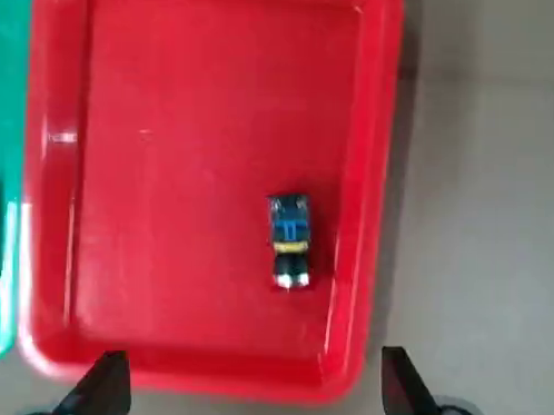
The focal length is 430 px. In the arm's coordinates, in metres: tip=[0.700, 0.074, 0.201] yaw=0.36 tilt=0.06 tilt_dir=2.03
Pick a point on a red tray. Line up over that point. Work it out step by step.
Red tray: at (210, 77)
Where the gripper would land: (273, 263)
Offset right in the picture ~ -0.049 m
Offset up in the picture ~ 0.142 m
Picture right, in the arm's axes = (cos(yaw), sin(yaw)) = (cos(0.36), sin(0.36)) = (0.936, 0.352)
Picture up, in the arm's axes = (-sin(yaw), cos(yaw)) = (-0.352, 0.936)
Move = offset right * picture right + offset up * picture up = -0.049 * (0.936, 0.352) + 0.142 * (-0.352, 0.936) = (-0.096, 0.116) m
Target = tip + move = (0.700, 0.074) + (-0.096, 0.116) = (0.604, 0.190) m
Distance to move = sqrt((-0.096)**2 + 0.116**2) = 0.151 m
Lined up before the move (within 0.02 m)? 0.151 >= 0.02, so no
